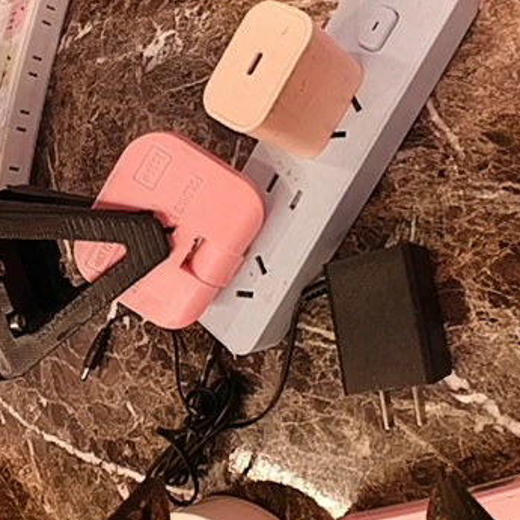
Q1. Would a gripper starting at the right edge of the image have more or less risk of hitting the black adapter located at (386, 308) than one at the left edge?
A1. more

Q2. If a vertical crop line were drawn between the pink plug-in charger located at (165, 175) and the long white power strip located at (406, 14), which side, right or left, should you keep to retain the pink plug-in charger?
A2. left

Q3. If grasping right here misses the pink plug-in charger, should the retry be further to the left or right in the camera view?
A3. left

Q4. Would you be wrong to say the long white power strip is in neither the centre nor the left of the picture?
A4. no

